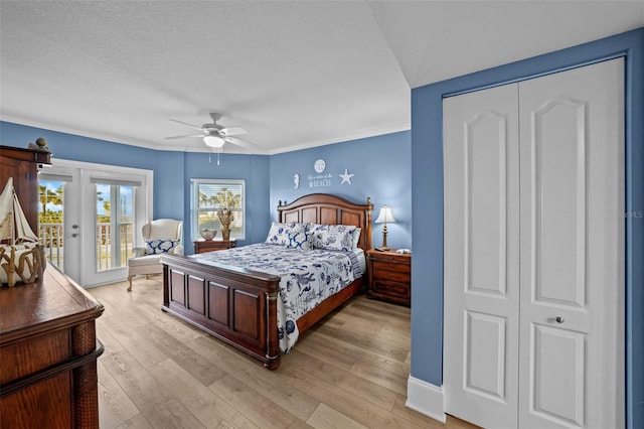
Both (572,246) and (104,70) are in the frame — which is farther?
(104,70)

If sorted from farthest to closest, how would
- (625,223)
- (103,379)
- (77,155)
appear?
(77,155) > (103,379) > (625,223)

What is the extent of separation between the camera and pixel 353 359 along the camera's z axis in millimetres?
2299

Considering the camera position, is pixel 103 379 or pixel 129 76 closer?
pixel 103 379

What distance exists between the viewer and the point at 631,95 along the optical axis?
121 centimetres

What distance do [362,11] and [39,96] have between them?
11.9 feet

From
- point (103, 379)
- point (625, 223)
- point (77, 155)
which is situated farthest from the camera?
point (77, 155)

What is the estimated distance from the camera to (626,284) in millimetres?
1244

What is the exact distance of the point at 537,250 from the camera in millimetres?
1424

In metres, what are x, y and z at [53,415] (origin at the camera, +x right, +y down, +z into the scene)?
(-0.90, 0.67, 0.86)

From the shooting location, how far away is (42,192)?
3.84 m

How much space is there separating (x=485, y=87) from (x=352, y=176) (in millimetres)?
2960

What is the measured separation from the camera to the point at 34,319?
2.67ft

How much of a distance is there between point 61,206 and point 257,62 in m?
4.14

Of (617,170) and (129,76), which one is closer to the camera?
(617,170)

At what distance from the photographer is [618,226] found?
126cm

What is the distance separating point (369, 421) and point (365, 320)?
146 cm

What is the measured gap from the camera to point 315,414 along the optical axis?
168cm

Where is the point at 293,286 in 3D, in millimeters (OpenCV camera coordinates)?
(-266, 666, 2375)

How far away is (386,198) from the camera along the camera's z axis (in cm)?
413

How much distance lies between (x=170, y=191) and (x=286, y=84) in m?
3.76

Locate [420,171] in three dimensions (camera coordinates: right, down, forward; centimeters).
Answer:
(66, -29, 173)

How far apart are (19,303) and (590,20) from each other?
2.63 metres
